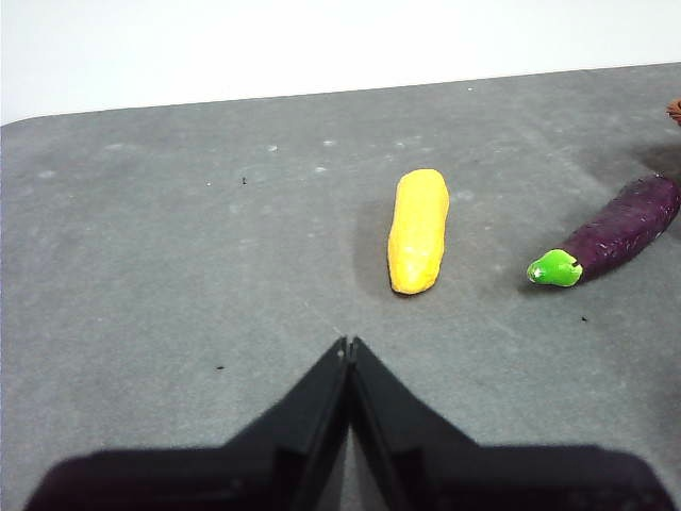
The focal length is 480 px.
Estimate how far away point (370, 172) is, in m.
0.478
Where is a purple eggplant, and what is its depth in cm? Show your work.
Location: (646, 204)
Edge pixels: (592, 219), (626, 260)
Size in pixels = sqrt((626 - 592)^2 + (260 - 219)^2) = 53 px
Physical size ≈ 3.4 cm
Distance = focal length * physical size / size in pixels = 480 * 3.4 / 53 = 30.8 cm
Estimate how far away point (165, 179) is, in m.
0.481
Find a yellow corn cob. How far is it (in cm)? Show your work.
Location: (421, 197)
Edge pixels: (392, 228), (443, 234)
Size in pixels = sqrt((443 - 392)^2 + (234 - 228)^2) = 51 px
Physical size ≈ 3.5 cm
Distance = focal length * physical size / size in pixels = 480 * 3.5 / 51 = 32.9 cm
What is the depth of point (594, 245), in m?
0.309
